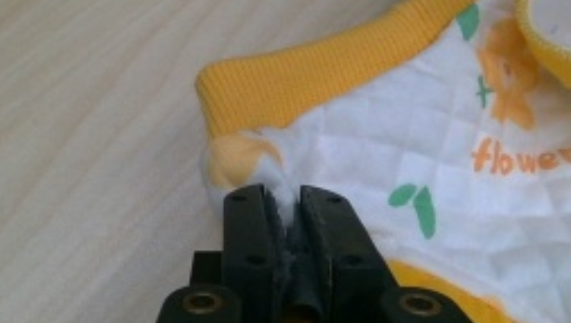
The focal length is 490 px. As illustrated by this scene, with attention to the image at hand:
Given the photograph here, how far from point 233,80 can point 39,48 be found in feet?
0.301

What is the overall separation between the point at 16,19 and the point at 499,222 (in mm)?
176

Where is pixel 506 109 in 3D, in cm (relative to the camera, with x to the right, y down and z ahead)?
(6.5, -1.5, 15.2)

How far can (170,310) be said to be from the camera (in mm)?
66

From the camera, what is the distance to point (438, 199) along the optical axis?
13.9 centimetres

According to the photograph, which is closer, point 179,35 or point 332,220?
point 332,220

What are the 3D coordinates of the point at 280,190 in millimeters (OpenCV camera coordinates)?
(-1, 7, 108)

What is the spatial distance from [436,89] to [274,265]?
3.43 inches

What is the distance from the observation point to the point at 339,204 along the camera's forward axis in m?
0.097

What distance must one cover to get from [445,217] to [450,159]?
0.055ft

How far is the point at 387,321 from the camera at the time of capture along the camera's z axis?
68 millimetres

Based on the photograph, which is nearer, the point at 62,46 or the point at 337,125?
the point at 337,125

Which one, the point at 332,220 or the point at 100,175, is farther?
the point at 100,175

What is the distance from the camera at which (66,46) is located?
171mm

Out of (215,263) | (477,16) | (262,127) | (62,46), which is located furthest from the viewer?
(62,46)

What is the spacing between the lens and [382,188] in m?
0.130

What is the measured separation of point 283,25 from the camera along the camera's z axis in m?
0.184

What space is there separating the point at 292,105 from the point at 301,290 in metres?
0.054

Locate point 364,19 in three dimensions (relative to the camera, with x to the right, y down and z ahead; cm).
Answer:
(2.9, -5.2, 18.9)

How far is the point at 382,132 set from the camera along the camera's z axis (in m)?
0.134

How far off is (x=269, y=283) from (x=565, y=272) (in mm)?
97

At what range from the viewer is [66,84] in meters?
0.164

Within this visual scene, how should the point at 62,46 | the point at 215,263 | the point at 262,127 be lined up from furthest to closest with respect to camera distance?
1. the point at 62,46
2. the point at 262,127
3. the point at 215,263
